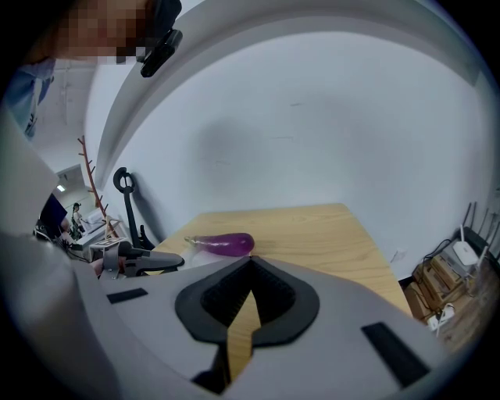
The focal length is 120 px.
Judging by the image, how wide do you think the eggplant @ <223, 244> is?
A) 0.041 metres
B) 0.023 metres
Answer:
A) 0.041 metres
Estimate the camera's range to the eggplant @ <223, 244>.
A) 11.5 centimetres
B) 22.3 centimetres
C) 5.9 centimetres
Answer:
B) 22.3 centimetres
